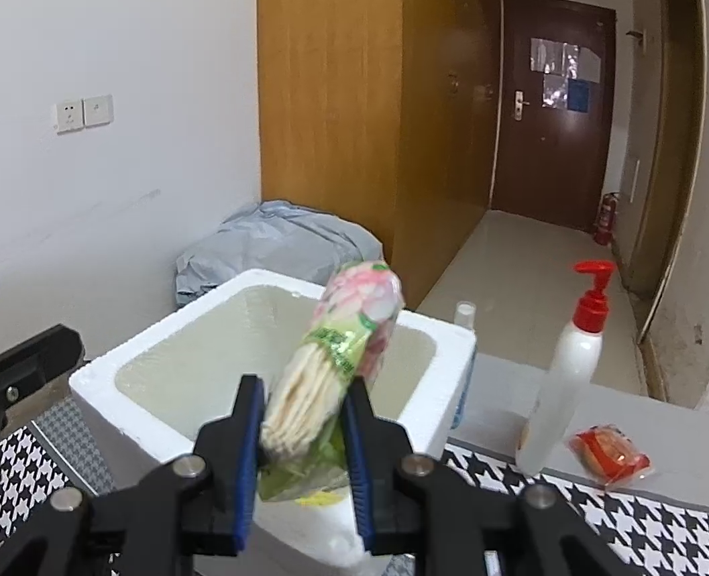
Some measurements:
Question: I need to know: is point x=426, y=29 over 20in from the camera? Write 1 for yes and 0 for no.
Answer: 1

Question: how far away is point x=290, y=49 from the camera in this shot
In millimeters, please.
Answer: 1318mm from the camera.

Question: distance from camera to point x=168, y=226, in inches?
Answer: I'd say 49.3in.

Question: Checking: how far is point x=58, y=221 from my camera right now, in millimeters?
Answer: It's about 882mm away.

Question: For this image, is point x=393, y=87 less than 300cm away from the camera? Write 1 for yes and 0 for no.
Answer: 1

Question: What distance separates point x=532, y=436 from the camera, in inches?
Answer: I'd estimate 12.6in.

